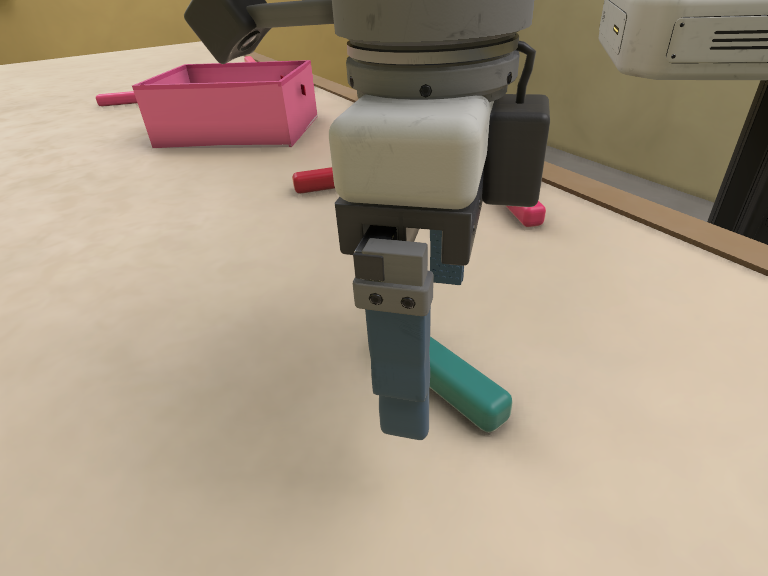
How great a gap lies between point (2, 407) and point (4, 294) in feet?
0.506

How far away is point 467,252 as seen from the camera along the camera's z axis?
158 mm

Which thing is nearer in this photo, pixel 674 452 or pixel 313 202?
pixel 674 452

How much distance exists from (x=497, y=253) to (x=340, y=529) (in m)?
0.274

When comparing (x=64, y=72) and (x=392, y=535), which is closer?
(x=392, y=535)

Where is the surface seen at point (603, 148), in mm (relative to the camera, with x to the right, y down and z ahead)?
(1201, -763, 2599)

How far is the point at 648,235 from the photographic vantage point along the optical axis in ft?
1.432

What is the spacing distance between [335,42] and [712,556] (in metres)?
3.412

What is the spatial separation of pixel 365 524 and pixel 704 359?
0.780 feet

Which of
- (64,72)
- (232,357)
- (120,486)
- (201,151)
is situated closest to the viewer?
(120,486)

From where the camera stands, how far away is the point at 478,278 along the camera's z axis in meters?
0.393

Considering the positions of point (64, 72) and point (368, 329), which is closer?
point (368, 329)

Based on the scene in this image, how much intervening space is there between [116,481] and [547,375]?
25.4 centimetres

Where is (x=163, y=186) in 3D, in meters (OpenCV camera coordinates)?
(-0.276, -0.127, 0.594)

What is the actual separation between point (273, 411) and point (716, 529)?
0.762ft

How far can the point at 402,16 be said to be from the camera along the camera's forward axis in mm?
141

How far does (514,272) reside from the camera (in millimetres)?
397

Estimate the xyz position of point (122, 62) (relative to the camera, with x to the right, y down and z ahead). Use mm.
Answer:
(-791, -682, 1436)

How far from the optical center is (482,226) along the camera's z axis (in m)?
0.467

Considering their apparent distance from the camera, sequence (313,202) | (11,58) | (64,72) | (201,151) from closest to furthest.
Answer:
1. (313,202)
2. (201,151)
3. (64,72)
4. (11,58)

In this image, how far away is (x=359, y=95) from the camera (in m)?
0.177

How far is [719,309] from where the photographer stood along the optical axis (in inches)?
13.57

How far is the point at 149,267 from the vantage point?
0.433 metres
